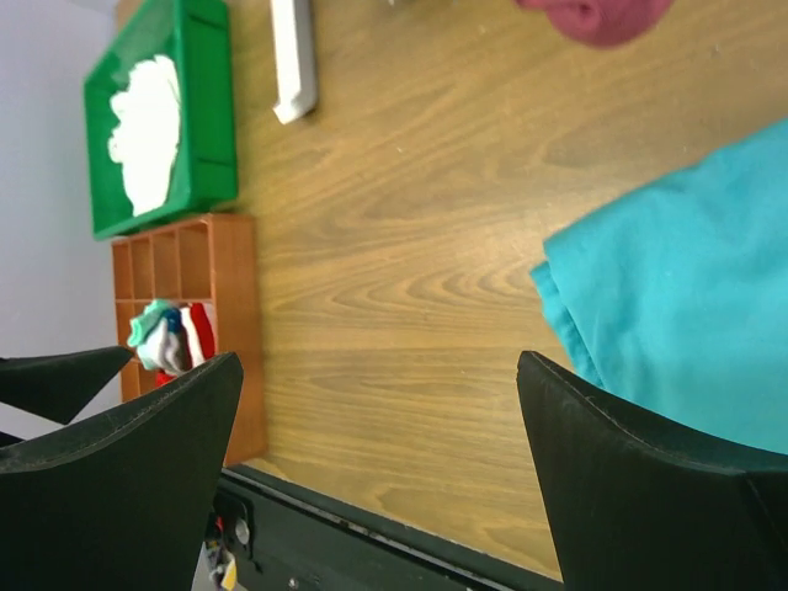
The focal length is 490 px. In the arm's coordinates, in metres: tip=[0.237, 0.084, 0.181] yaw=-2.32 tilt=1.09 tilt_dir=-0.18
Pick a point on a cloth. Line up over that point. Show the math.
Cloth: at (663, 289)
Spot straight below the gripper: (572, 330)
Error right in the image ~ 0.039 m
Error up in the image ~ 0.020 m
Image right, in the arm's axes = (cos(yaw), sin(yaw)) = (cos(-2.32), sin(-2.32)) = (-0.681, -0.732)
Image up, in the arm's axes = (-sin(yaw), cos(yaw)) = (0.732, -0.681)
Move = error right * image right + error up * image up = 0.039 * (-0.681, -0.732) + 0.020 * (0.732, -0.681) = (-0.012, -0.042) m
Target = tip + move = (0.237, 0.084) + (-0.012, -0.042) = (0.225, 0.042) m
Distance to move = sqrt((-0.012)**2 + (-0.042)**2) = 0.044 m
Lined up before moving (within 0.02 m)? 0.044 >= 0.02, so no
